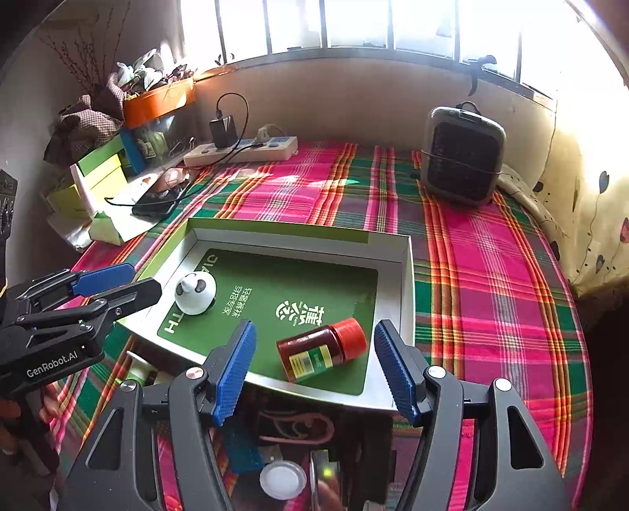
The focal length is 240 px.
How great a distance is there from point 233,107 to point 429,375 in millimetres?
679

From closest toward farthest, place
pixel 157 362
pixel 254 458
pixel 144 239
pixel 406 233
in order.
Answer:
pixel 254 458 → pixel 157 362 → pixel 406 233 → pixel 144 239

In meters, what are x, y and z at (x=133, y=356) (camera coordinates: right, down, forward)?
(-0.140, 0.072, 0.139)

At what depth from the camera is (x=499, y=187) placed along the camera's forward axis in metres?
0.340

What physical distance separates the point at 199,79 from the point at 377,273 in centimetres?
70.2

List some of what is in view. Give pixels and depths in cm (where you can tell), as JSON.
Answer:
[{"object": "jar", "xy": [322, 350], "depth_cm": 14.4}, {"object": "white lid", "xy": [283, 480]}]

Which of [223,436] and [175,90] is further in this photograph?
[175,90]

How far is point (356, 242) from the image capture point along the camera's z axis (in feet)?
0.720

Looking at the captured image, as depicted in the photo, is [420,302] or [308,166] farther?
[308,166]

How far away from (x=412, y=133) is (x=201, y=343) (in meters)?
0.518

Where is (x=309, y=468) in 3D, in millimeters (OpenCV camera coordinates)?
(-2, 127, 111)

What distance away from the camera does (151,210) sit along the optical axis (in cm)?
30.9

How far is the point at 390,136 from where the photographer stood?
0.448 metres

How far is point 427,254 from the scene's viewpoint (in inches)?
9.25

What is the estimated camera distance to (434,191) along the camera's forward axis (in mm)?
307

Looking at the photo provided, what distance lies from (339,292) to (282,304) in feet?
0.166

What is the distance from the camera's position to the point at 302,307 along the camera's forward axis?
0.656 feet

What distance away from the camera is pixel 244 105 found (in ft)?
1.650
